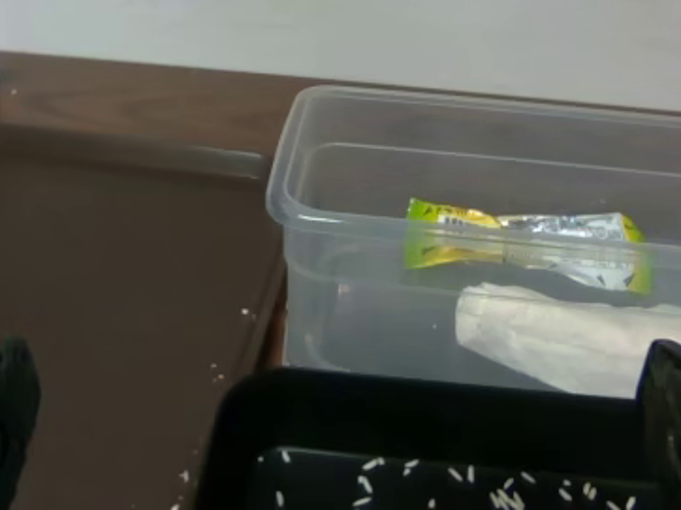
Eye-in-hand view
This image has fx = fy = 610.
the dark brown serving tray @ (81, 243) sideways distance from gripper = 155 mm left
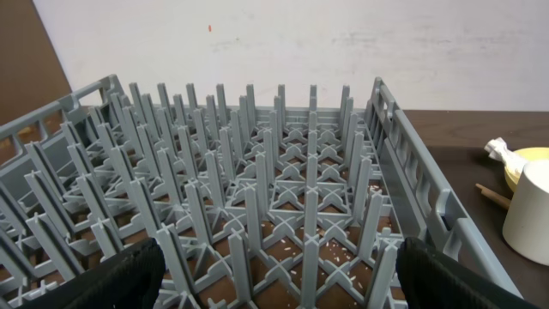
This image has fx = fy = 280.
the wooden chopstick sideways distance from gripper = 274 mm right
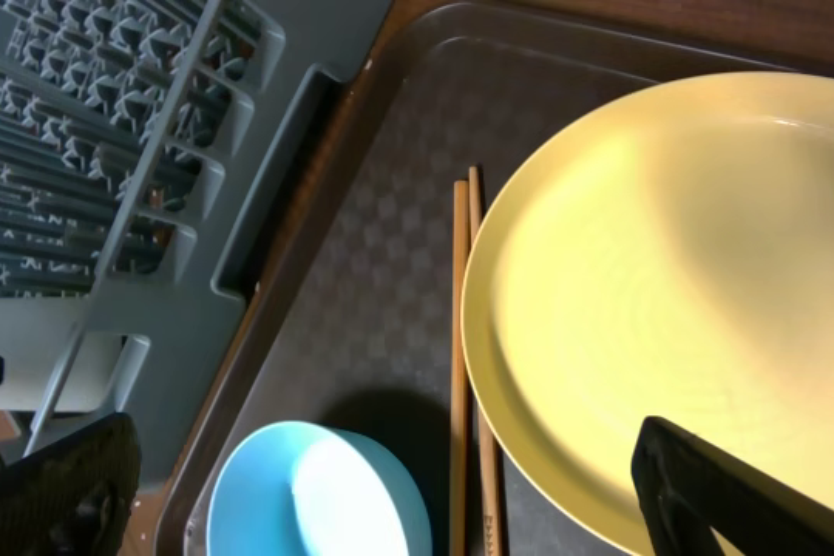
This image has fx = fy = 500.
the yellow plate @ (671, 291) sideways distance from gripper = 120 mm right
